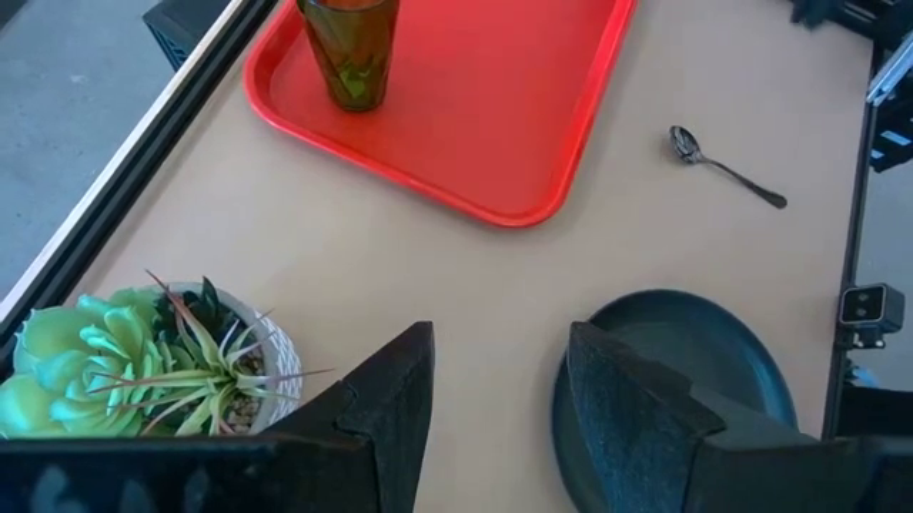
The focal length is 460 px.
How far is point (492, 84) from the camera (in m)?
0.53
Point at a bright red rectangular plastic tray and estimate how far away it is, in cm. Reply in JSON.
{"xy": [474, 134], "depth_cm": 50.6}
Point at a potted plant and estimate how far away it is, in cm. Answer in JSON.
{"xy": [163, 361], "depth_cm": 26.3}
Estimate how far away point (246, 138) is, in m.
0.47
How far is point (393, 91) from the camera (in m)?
0.51
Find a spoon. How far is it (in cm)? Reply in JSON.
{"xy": [686, 147], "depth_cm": 54.3}
